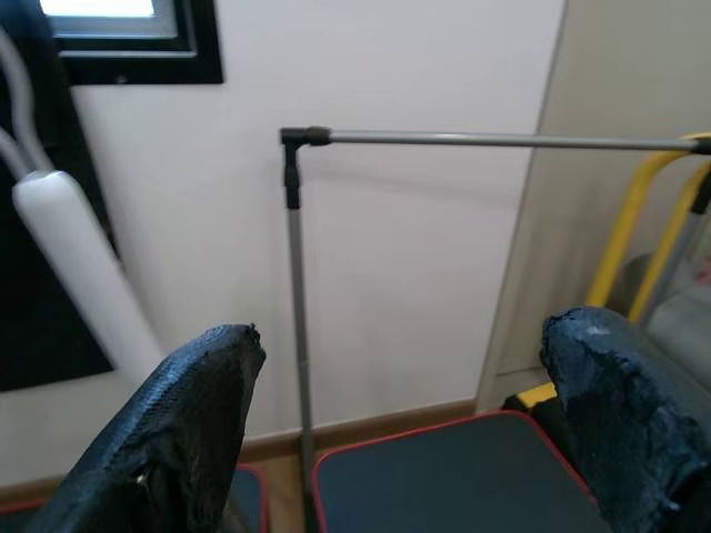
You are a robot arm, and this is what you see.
Looking through the camera, the grey clothes rail located at x=299, y=321 is about 73 centimetres away.
As the crow flies, the point at x=42, y=53 to the grey clothes rail located at x=299, y=321 is 49 centimetres.
The point at x=114, y=154 has a depth from the camera of 65 centimetres.
Out of the point at x=657, y=450 and the point at x=42, y=53, the one further from the camera is the point at x=42, y=53.
The photo places the point at x=63, y=88 at a depth of 58 centimetres.
Comparing how far the point at x=188, y=468 and the point at x=102, y=202 are from the camera, the nearer is the point at x=188, y=468.
